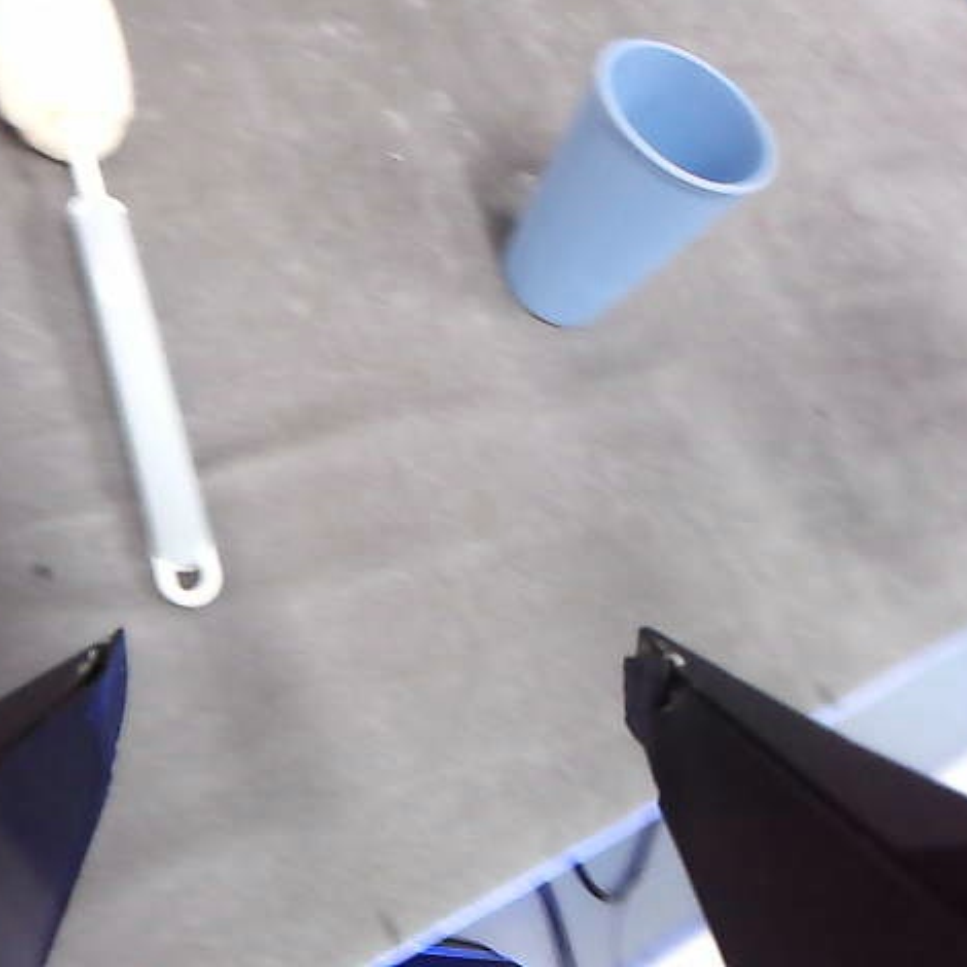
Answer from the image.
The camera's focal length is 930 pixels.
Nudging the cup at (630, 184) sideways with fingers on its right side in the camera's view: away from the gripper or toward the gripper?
Toward the gripper
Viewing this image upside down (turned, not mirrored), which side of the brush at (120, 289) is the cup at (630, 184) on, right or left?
Left
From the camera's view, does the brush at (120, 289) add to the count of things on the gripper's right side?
No
